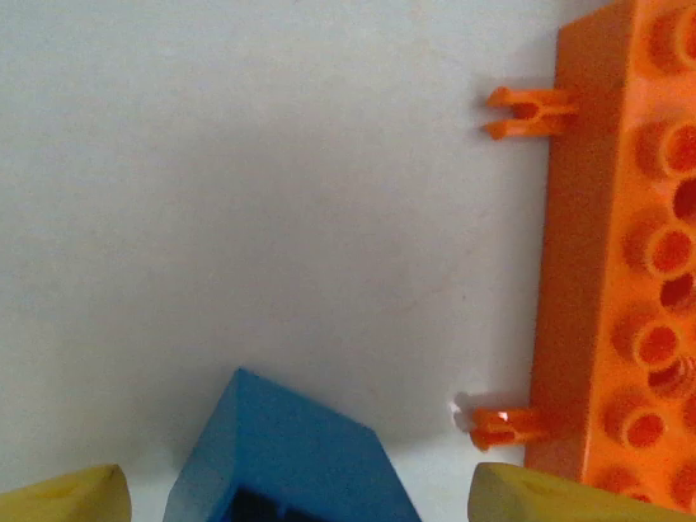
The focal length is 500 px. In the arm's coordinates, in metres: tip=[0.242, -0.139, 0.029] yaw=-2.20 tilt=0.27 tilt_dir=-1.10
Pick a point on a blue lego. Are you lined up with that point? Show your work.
Blue lego: pixel (290, 502)
Going straight down, the gripper lands at: (298, 489)
Error right in the picture ~ -0.005 m
Error up in the picture ~ 0.017 m, ignoring height (the point only appears below the landing spot because of the viewpoint)
Picture right, in the arm's axes = (cos(yaw), sin(yaw)) = (cos(-2.20), sin(-2.20)) = (-0.589, -0.808)
Picture up, in the arm's axes = (-sin(yaw), cos(yaw)) = (0.808, -0.589)
Move = error right * picture right + error up * picture up = -0.005 * (-0.589, -0.808) + 0.017 * (0.808, -0.589) = (0.017, -0.006) m
New position = tip + move = (0.242, -0.139) + (0.017, -0.006) = (0.259, -0.145) m
Distance to move = sqrt(0.017**2 + (-0.006)**2) = 0.018 m
Lined up (within 0.02 m)? 0.018 < 0.02, so yes
